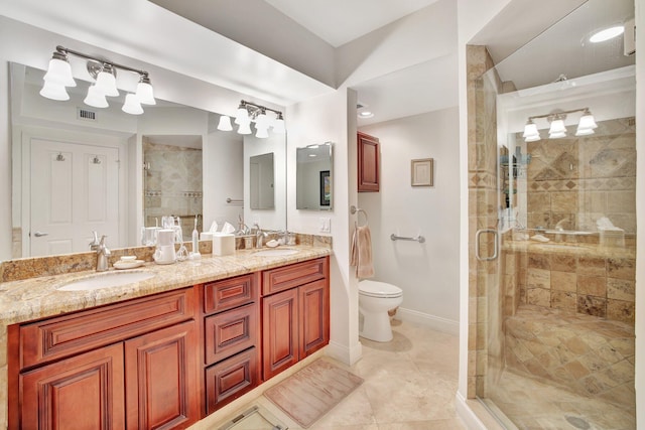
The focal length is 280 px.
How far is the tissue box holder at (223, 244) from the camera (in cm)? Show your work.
Edge pixels: (212, 244), (235, 244)
True size ~ 17.9 cm
Size in pixels = 235 - 212 = 23 px
Distance from the camera = focal length * true size / size in pixels = 280 * 17.9 / 23 = 217.9 cm
